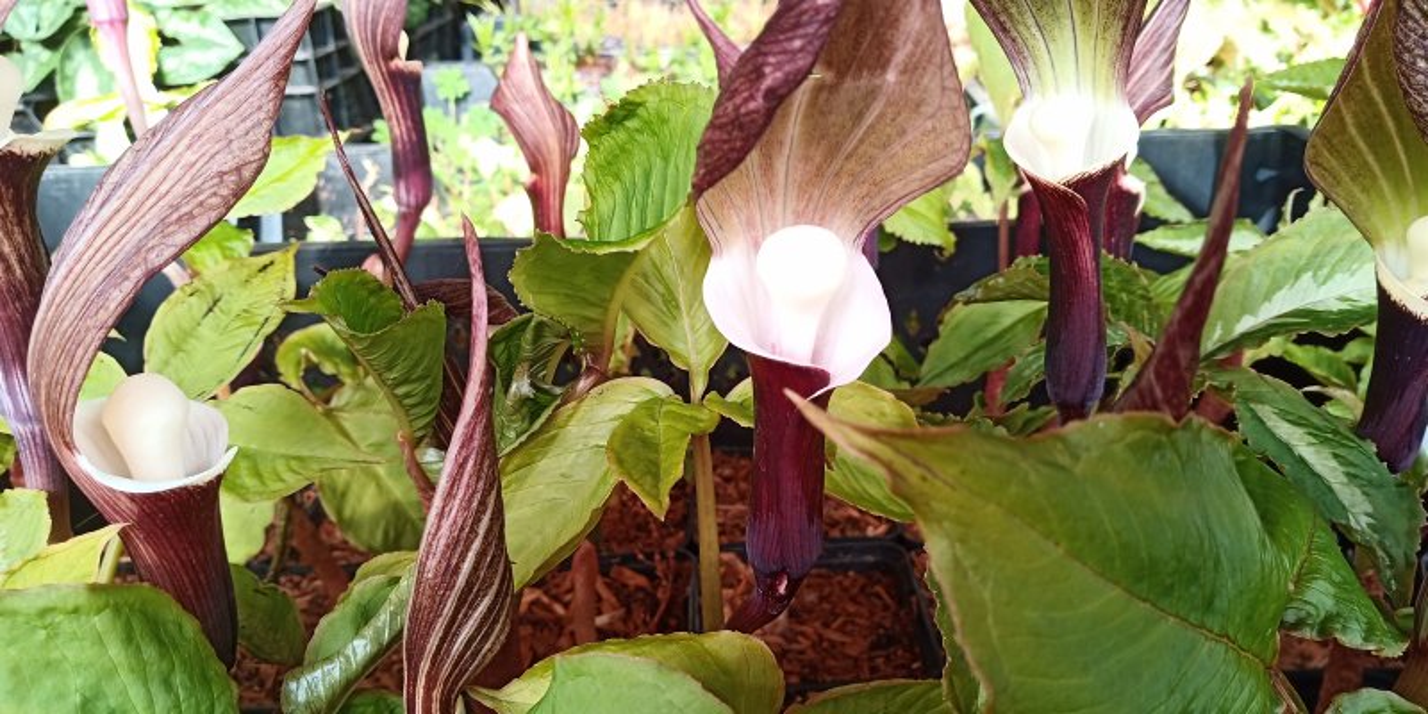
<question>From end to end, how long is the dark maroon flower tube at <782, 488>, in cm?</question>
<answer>6.8 cm.</answer>
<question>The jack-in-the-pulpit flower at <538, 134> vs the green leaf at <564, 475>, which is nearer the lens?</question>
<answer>The green leaf.</answer>
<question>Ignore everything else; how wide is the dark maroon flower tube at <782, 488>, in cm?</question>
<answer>1.9 cm.</answer>
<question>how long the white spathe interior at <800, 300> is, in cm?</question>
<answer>4.9 cm.</answer>
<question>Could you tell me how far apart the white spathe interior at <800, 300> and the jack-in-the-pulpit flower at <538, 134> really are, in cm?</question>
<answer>23.6 cm.</answer>
